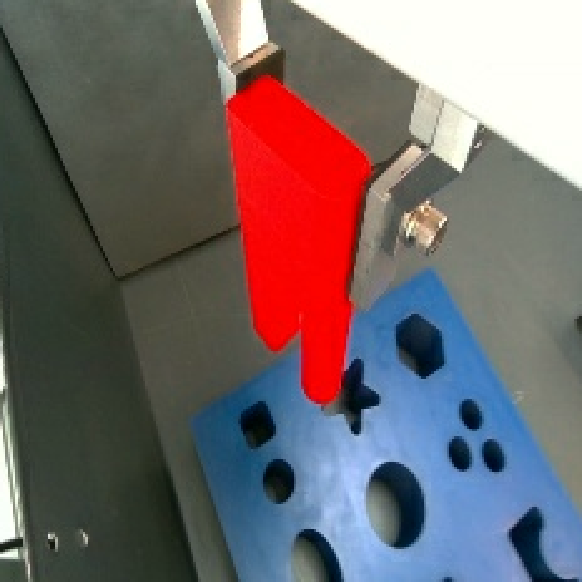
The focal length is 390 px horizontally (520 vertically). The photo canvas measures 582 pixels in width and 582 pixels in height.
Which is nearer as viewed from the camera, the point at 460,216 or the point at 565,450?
the point at 565,450

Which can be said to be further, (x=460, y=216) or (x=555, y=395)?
(x=460, y=216)

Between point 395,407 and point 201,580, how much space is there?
6.82 inches

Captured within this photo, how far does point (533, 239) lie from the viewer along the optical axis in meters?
0.444

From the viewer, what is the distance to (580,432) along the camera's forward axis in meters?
0.361

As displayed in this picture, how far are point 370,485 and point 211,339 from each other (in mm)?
165

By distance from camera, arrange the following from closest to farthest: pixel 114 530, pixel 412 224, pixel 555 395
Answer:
pixel 412 224, pixel 114 530, pixel 555 395

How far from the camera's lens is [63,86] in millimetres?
313

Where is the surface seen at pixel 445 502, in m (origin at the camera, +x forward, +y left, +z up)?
(0.275, -0.109, -0.112)

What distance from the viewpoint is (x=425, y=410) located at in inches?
11.81

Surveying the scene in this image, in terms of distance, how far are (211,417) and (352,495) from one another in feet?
0.351

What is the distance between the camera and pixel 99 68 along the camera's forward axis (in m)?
0.321

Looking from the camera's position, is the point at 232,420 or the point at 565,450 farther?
the point at 565,450

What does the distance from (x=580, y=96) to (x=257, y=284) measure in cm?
13.0

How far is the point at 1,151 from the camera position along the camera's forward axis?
9.46 inches

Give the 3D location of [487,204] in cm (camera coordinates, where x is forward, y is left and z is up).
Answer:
(45.6, -22.7, 7.5)

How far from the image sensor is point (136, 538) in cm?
23.2

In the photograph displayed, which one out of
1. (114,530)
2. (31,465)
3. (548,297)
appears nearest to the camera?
(31,465)

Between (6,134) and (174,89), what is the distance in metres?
0.138

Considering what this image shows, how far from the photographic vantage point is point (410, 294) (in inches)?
13.32

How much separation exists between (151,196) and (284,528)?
0.798 ft

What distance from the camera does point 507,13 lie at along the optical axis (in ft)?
0.213

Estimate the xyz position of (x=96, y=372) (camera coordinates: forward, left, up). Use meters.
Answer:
(0.263, 0.132, -0.042)
